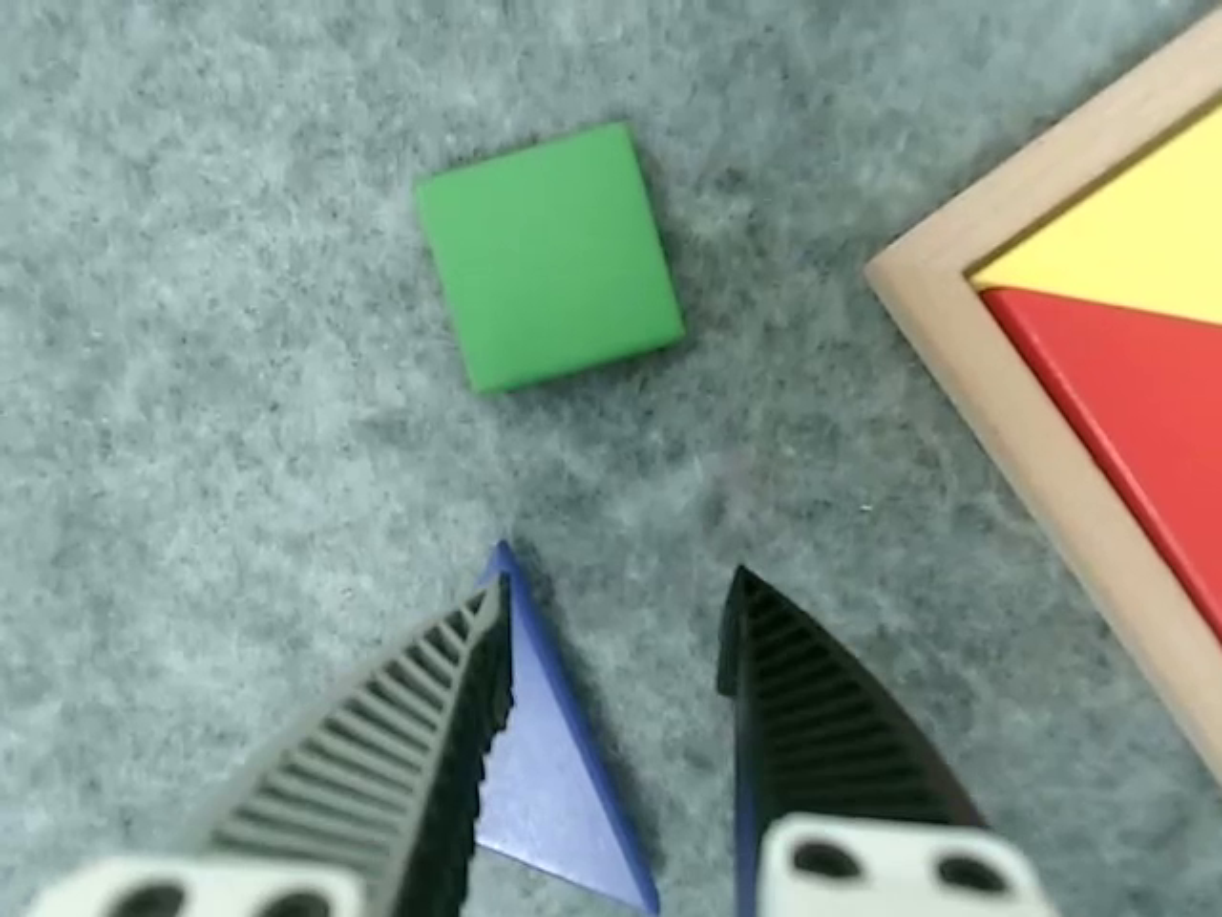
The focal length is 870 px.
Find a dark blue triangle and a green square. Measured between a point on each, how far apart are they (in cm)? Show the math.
Dark blue triangle: at (545, 765), depth ≈ 15.2 cm
Green square: at (552, 256), depth ≈ 13.7 cm
Offset across the image ≈ 8.5 cm
Depth offset = 15.2 - 13.7 = 1.5 cm
Distance = sqrt(offset across the image^2 + depth offset^2) = sqrt(8.5^2 + 1.5^2) = 8.6 cm
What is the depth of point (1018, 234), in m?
0.137
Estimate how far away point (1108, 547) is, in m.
0.138
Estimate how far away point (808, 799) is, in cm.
8.4
